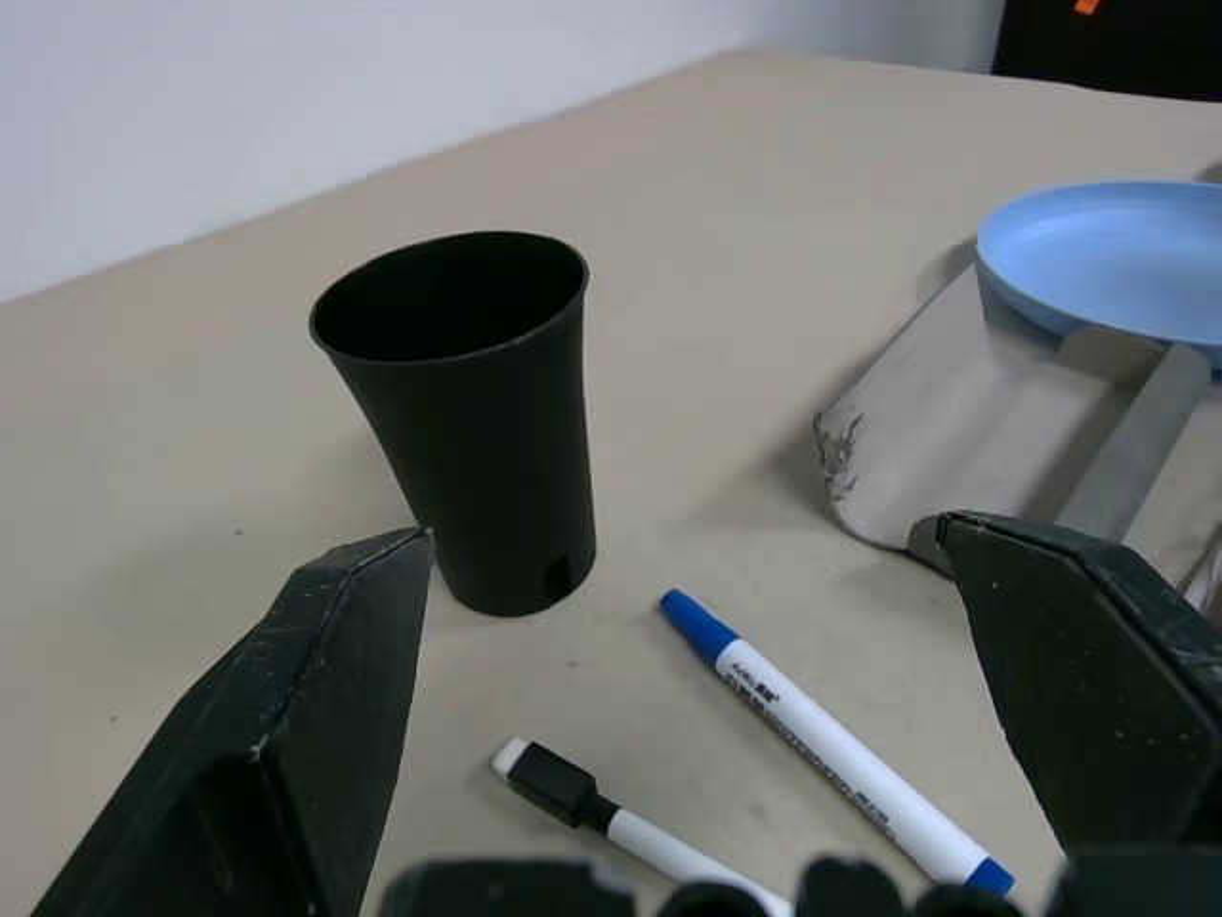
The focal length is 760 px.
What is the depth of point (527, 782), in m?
0.198
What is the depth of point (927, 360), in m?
0.307
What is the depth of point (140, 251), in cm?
56.7
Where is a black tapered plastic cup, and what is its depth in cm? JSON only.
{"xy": [472, 409], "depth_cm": 19.6}
